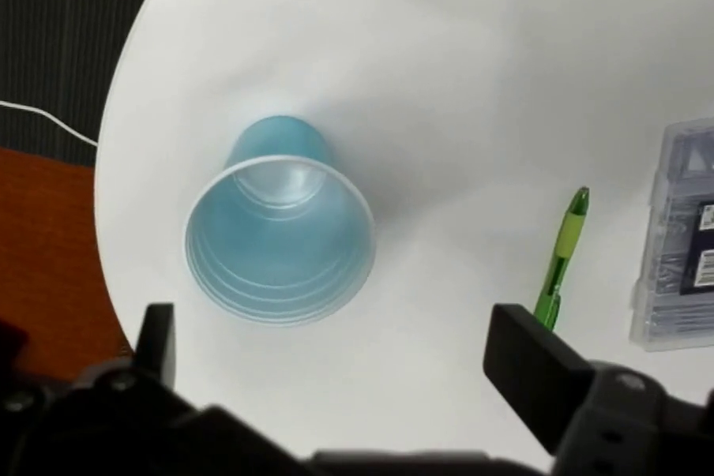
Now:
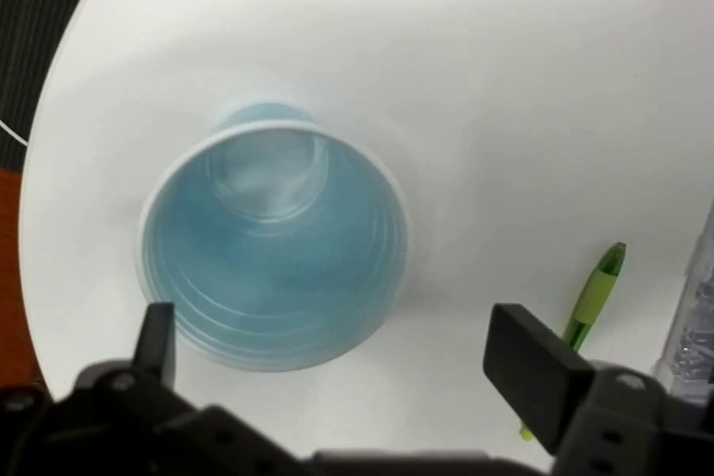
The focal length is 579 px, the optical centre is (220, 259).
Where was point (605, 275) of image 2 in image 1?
[575, 216]
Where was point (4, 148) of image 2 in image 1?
[67, 145]
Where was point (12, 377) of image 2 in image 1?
[102, 347]
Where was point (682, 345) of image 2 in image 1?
[653, 265]
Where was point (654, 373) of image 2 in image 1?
[636, 291]
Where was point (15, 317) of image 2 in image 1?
[98, 294]
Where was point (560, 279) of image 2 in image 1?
[537, 223]
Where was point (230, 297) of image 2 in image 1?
[258, 273]
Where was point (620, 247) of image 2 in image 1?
[584, 191]
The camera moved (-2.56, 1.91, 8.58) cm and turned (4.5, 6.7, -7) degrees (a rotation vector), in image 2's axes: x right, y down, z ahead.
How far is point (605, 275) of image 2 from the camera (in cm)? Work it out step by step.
Same point in image 1: (575, 216)
Lens distortion: small
Without the rotation = (575, 216) rotated by (-4.5, -6.7, 7) degrees = (488, 300)
Disparity in x = 488 - 605 = -117 px
Pixels from centre = 488 - 220 = 268 px
Depth = (focal length * move right - pixels from centre * move ahead) / disparity = (579 * (-2.56) - 268 * 8.58) / (-117) = (-1482.24 - 2299.44) / (-117) = -3781.68 / (-117) = 32.3 cm
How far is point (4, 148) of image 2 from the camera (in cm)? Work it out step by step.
Same point in image 1: (67, 145)
Lens distortion: small
Without the rotation = (67, 145) rotated by (-4.5, -6.7, 7) degrees = (8, 166)
Disparity in y = 166 - 148 = 18 px
Pixels from centre = 166 - 259 = -93 px
Depth = (focal length * move down - pixels from centre * move ahead) / disparity = (579 * 1.91 - (-93) * 8.58) / 18 = (1105.89 - (-797.94)) / 18 = 1903.83 / 18 = 105.8 cm
